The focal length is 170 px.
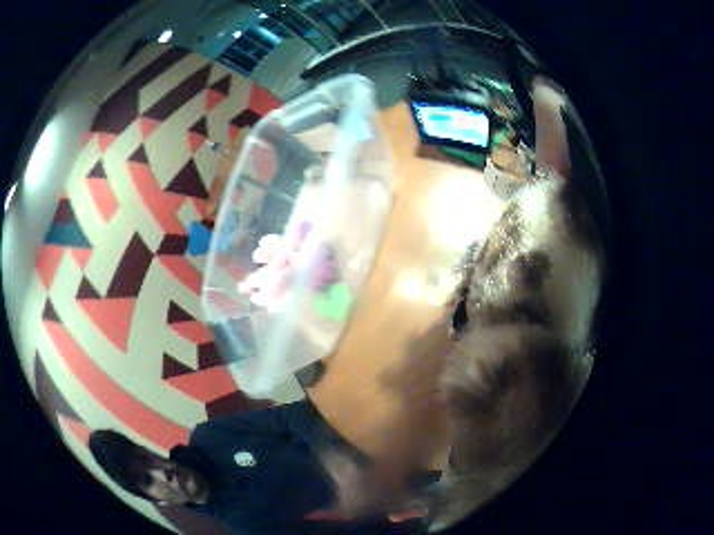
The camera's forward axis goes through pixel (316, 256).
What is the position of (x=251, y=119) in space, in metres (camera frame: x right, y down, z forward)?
(-0.830, -1.743, 1.742)

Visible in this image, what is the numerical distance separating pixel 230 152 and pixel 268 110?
4.138 feet

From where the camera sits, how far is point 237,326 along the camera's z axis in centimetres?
31.0

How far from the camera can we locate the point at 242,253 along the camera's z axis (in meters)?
0.39

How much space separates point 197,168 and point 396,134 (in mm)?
2307

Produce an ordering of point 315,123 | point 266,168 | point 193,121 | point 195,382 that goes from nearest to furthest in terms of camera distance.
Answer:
point 315,123, point 266,168, point 195,382, point 193,121

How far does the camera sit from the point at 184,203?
1724 millimetres

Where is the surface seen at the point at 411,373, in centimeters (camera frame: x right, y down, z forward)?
(14.6, 18.2, 21.2)

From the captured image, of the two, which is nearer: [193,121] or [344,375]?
[344,375]

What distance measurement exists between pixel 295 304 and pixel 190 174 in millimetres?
2385

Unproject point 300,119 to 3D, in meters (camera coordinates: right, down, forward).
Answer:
(-0.029, -0.246, 0.258)

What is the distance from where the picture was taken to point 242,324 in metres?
0.32

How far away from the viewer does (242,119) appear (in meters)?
1.68

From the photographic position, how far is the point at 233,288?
1.301ft

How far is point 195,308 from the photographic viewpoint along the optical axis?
1380 mm

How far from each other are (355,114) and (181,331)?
1704 mm

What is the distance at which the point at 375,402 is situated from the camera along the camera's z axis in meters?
0.23

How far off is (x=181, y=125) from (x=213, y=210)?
1451mm

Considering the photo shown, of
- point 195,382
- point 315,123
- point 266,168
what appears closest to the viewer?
point 315,123

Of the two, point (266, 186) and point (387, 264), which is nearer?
point (387, 264)

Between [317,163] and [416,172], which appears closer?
[416,172]

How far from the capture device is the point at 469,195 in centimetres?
19.4

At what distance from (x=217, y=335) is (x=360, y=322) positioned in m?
0.25
